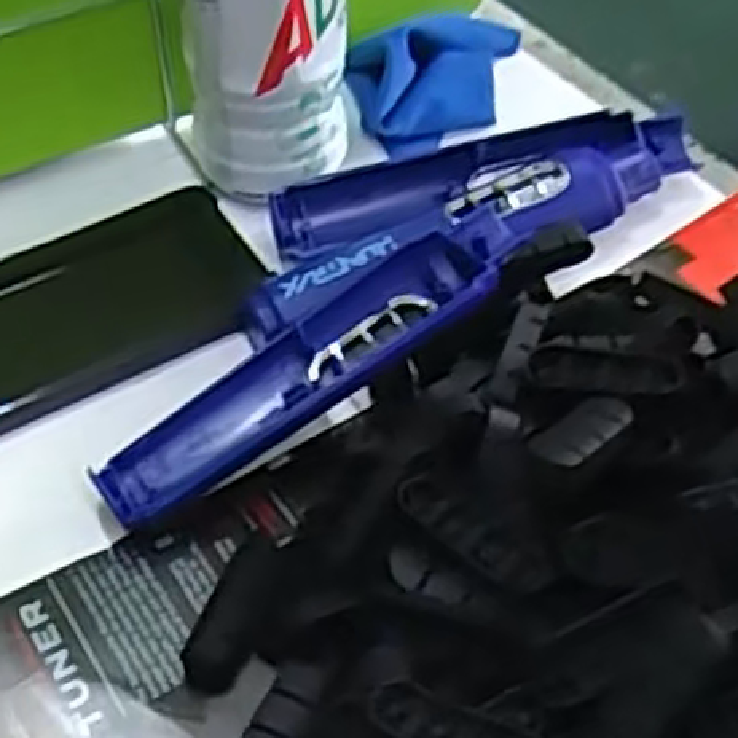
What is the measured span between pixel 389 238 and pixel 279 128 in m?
0.070

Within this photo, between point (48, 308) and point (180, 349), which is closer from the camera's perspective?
point (180, 349)

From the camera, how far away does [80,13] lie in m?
0.472

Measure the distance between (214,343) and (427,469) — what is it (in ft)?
0.415

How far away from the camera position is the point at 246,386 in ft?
1.383

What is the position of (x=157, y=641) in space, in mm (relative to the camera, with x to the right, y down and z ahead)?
(-67, 85, 377)

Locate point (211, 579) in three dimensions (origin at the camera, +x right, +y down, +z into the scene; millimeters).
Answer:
(-52, 68, 394)

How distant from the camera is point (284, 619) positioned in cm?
35.9

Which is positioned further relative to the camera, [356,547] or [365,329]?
[365,329]

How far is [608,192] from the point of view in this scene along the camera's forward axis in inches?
19.07

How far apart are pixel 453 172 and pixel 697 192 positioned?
102 mm

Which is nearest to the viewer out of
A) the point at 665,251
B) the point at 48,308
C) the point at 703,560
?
the point at 703,560

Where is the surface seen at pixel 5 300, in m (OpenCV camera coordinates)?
(-0.172, -0.032, 0.554)

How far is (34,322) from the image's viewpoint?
565 mm

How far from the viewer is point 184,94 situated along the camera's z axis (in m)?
0.542

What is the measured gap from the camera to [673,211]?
508 mm

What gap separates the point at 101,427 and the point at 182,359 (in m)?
0.041

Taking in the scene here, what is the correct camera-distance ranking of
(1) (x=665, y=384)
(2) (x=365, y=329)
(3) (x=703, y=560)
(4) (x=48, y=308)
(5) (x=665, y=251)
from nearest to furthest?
(3) (x=703, y=560), (1) (x=665, y=384), (2) (x=365, y=329), (5) (x=665, y=251), (4) (x=48, y=308)

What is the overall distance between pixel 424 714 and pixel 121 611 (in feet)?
0.364

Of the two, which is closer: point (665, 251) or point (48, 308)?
point (665, 251)

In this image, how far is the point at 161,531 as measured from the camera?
1.321 ft

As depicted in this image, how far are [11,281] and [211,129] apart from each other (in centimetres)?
13.4

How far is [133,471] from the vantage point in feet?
1.335
